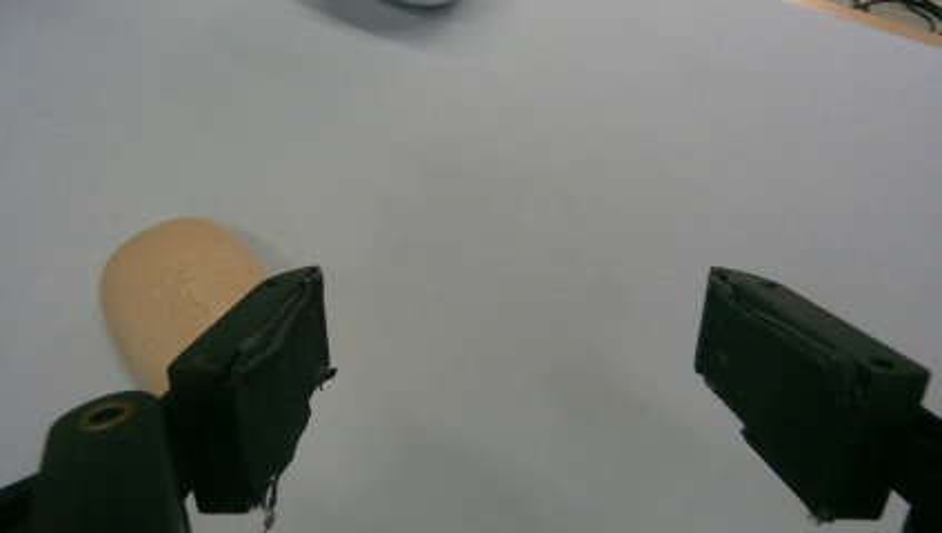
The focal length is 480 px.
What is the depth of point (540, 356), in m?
0.202
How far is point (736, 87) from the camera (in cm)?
29.3
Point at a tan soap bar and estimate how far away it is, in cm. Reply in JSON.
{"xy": [178, 274], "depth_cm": 18.4}
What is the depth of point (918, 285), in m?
0.228
